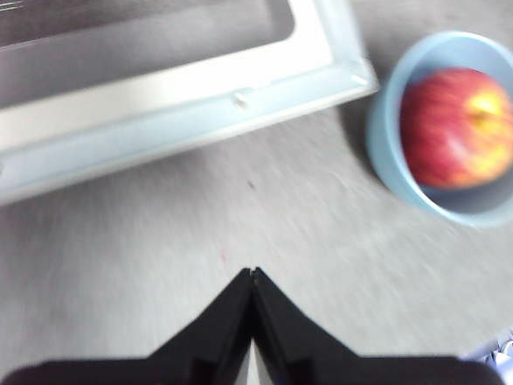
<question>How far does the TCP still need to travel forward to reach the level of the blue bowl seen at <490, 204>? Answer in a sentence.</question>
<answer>The gripper's remaining advance to be level with the blue bowl seen at <490, 204> is 13.3 cm.</answer>
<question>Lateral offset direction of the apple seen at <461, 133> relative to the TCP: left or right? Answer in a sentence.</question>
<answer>In this image, the apple seen at <461, 133> sits on the gripper's right.</answer>
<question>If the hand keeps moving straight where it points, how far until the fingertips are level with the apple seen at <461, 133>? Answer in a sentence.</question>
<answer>For the fingertips to be even with the apple seen at <461, 133>, the arm must advance 13.1 cm.</answer>
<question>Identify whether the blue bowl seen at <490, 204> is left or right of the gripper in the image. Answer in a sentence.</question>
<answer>Relative to my fingers, the blue bowl seen at <490, 204> is on my right.</answer>
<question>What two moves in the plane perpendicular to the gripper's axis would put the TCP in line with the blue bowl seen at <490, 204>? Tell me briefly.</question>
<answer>The gripper should go 15.2 cm right and 2.1 cm down.</answer>
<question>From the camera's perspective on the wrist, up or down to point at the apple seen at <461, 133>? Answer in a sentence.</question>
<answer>Seen from the hand camera, aiming at the apple seen at <461, 133> calls for a shift up.</answer>
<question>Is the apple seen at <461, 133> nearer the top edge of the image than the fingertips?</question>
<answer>Yes.</answer>
